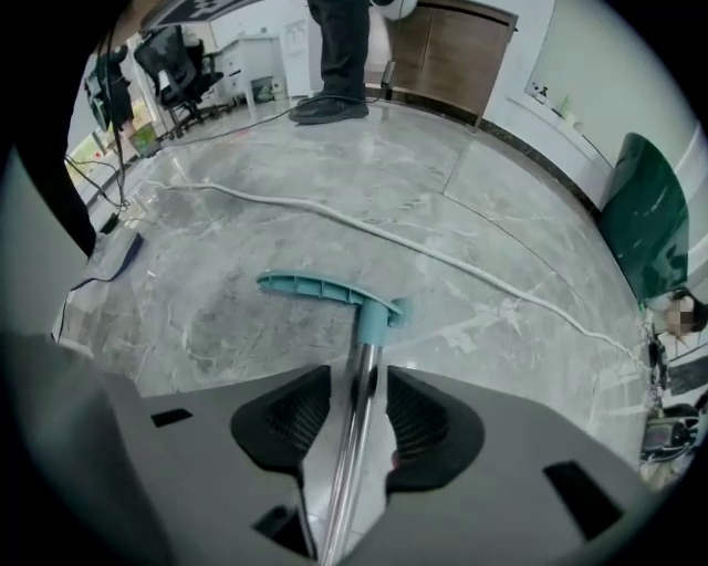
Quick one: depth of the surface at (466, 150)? About 409 millimeters
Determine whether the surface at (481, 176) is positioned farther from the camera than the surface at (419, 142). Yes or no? No
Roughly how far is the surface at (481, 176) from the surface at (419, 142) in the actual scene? About 205 millimeters
